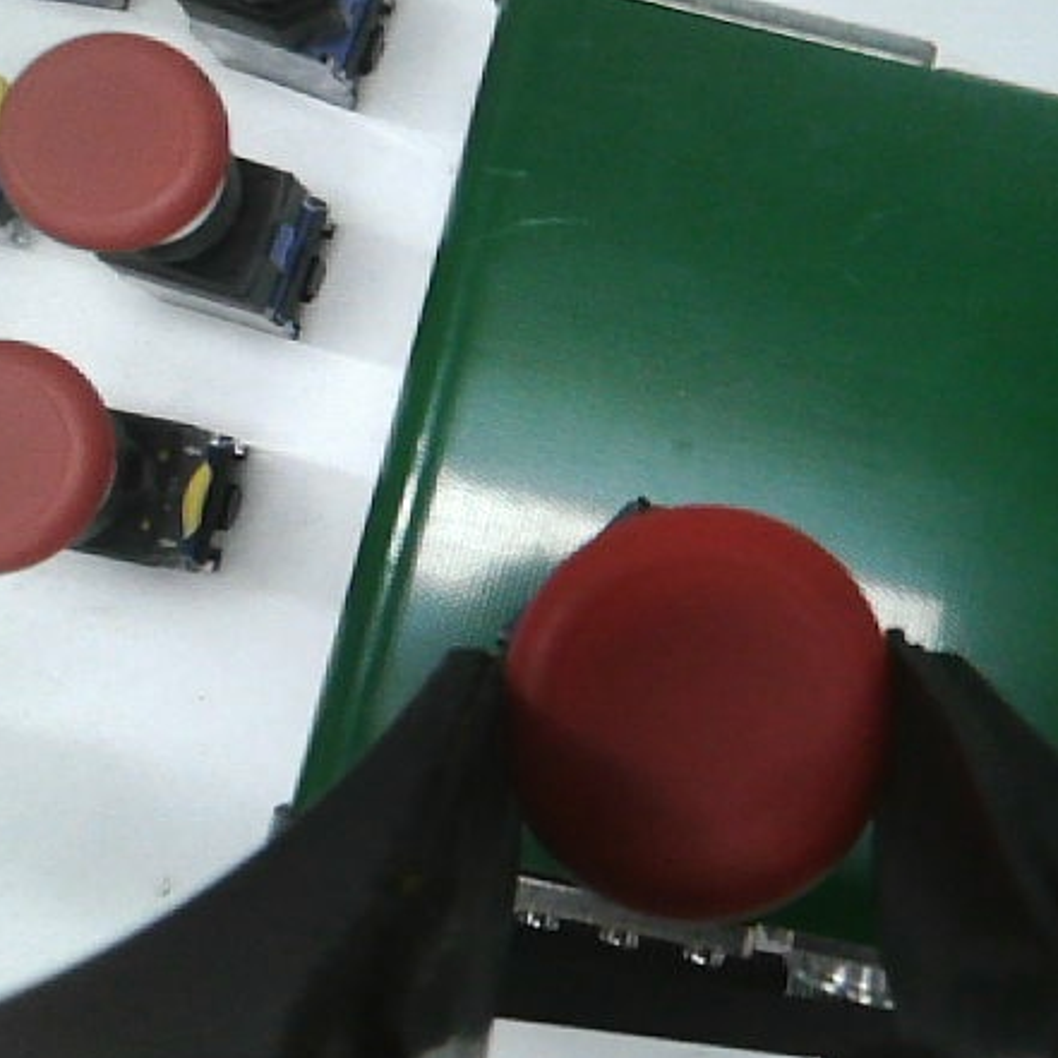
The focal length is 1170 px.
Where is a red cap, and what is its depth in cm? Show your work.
Pixel: (15, 423)
Edge pixels: (20, 344), (20, 567)
Size in the image = 567 − 344 = 223 px
Physical size ≈ 3.6 cm
Distance from the camera = focal length × physical size / size in the image = 1170 × 3.6 / 223 = 18.9 cm
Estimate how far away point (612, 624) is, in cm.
11.4
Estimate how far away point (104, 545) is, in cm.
22.5
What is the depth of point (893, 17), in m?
0.287
